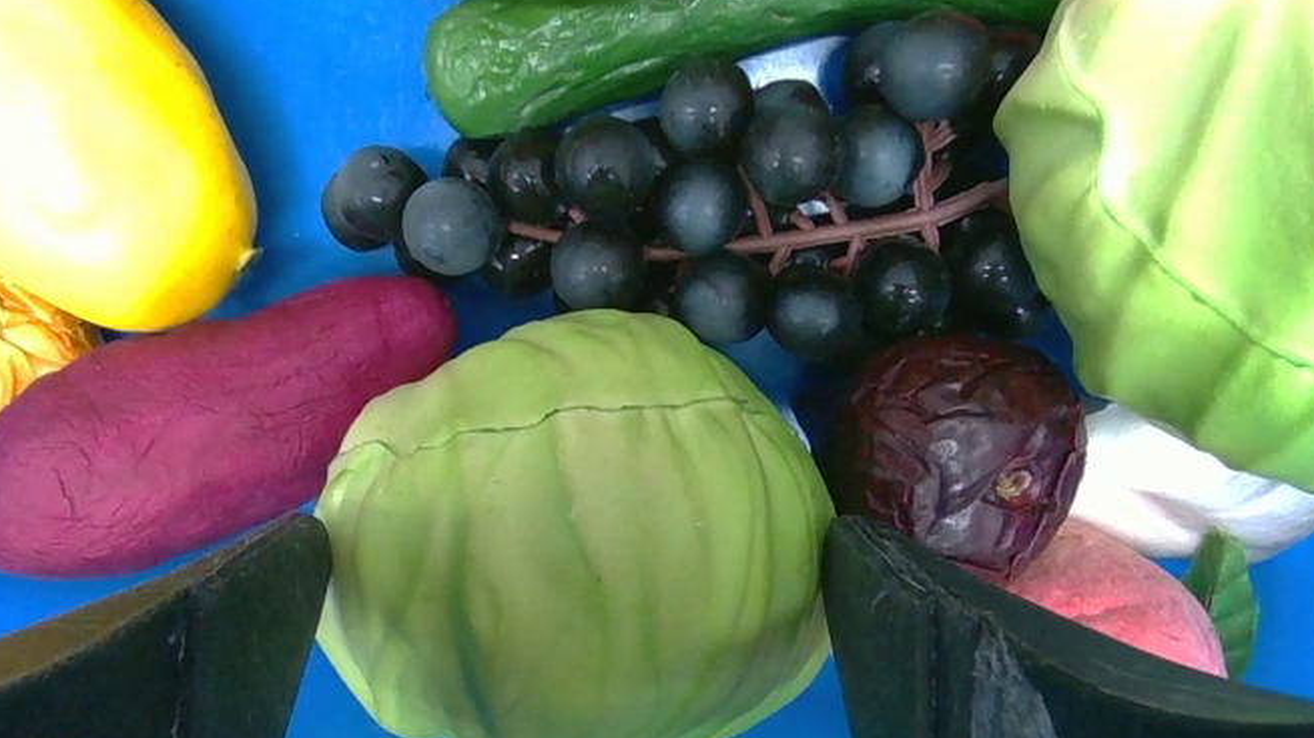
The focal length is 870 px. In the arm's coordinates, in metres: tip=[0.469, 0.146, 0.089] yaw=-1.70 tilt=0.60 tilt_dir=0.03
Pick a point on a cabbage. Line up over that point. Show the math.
Cabbage: at (574, 506)
Going straight down, the gripper lands at: (572, 530)
Offset right in the picture ≈ 0.004 m
Offset up in the picture ≈ 0.012 m
Picture right, in the arm's axes = (cos(yaw), sin(yaw)) = (cos(-1.70), sin(-1.70)) = (-0.129, -0.992)
Picture up, in the arm's axes = (-sin(yaw), cos(yaw)) = (0.992, -0.129)
Move = offset right × picture right + offset up × picture up = 0.004 × (-0.129, -0.992) + 0.012 × (0.992, -0.129) = (0.011, -0.006) m
Target = tip + move = (0.469, 0.146) + (0.011, -0.006) = (0.480, 0.140) m
Length of the move = √(0.011² + (-0.006)²) = 0.013 m
Already lined up (within 0.02 m)? 0.013 < 0.02, so yes
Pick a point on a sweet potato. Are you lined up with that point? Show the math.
Sweet potato: at (167, 442)
Going straight down, the gripper lands at: (572, 530)
Offset right in the picture ≈ -0.083 m
Offset up in the picture ≈ 0.007 m
Picture right, in the arm's axes = (cos(yaw), sin(yaw)) = (cos(-1.70), sin(-1.70)) = (-0.129, -0.992)
Picture up, in the arm's axes = (-sin(yaw), cos(yaw)) = (0.992, -0.129)
Move = offset right × picture right + offset up × picture up = -0.083 × (-0.129, -0.992) + 0.007 × (0.992, -0.129) = (0.018, 0.081) m
Target = tip + move = (0.469, 0.146) + (0.018, 0.081) = (0.487, 0.227) m
Length of the move = √(0.018² + 0.081²) = 0.083 m
Lined up (within 0.02 m)? 0.083 ≥ 0.02, so no
